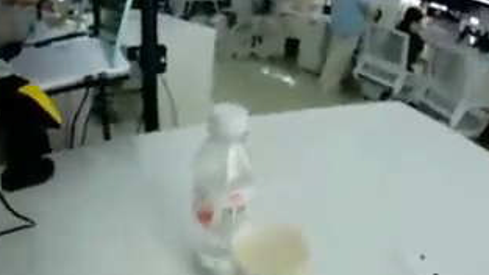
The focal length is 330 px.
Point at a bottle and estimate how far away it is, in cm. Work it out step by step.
Position in the image: (221, 167)
Endpoints: (194, 186), (252, 189)
Size in the image = sqrt((252 - 194)**2 + (189 - 186)**2) = 58 px
Physical size ~ 5.4 cm
Distance from the camera = focal length * physical size / size in the image = 330 * 5.4 / 58 = 30.7 cm
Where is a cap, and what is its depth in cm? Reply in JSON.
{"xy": [228, 121], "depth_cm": 26.9}
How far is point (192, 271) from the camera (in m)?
0.354
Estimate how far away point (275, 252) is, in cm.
28.1
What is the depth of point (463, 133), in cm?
210.6
